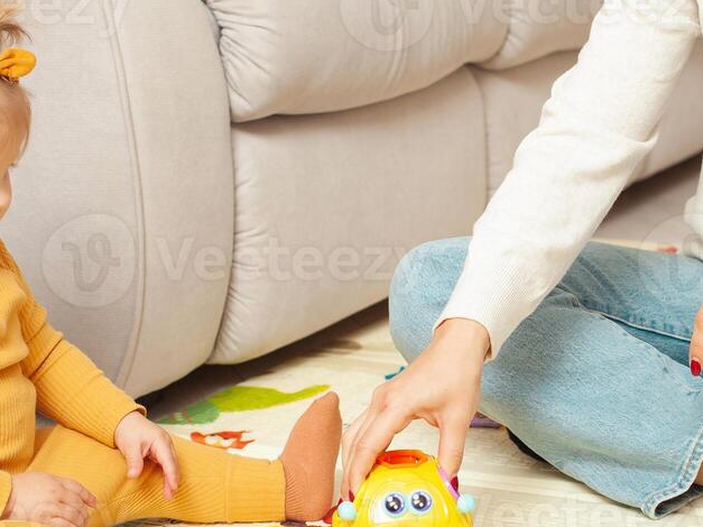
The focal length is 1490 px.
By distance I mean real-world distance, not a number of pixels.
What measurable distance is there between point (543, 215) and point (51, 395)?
0.39 m

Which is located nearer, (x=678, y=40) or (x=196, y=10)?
(x=678, y=40)

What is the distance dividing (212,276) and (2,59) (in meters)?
0.36

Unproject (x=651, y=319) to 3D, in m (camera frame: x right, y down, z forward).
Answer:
(0.24, 0.04, 1.15)

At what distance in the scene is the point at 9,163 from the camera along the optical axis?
104 centimetres

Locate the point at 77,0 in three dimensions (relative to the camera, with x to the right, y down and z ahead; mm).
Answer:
(-221, -213, 1231)

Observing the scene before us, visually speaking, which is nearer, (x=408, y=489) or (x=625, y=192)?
(x=408, y=489)

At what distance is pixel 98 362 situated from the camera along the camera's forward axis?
1.28 m

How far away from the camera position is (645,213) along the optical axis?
203 cm

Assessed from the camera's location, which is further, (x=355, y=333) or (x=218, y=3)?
(x=355, y=333)

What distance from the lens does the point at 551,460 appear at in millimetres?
1140

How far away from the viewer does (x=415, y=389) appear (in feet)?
3.02

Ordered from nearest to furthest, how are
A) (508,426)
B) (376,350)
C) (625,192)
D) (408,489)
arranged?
(408,489) → (508,426) → (376,350) → (625,192)

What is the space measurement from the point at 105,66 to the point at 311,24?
208 millimetres

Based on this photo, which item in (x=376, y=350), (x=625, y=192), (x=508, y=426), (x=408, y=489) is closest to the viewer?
(x=408, y=489)

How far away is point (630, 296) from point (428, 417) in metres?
0.29

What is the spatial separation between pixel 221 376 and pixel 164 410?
4.6 inches

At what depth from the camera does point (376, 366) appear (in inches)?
57.9

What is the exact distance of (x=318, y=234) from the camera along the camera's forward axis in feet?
4.69

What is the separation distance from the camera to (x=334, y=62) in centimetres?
138

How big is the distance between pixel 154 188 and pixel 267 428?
230 millimetres

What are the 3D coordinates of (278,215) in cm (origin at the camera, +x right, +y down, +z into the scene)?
(-7, -4, 138)

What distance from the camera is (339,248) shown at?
146 centimetres
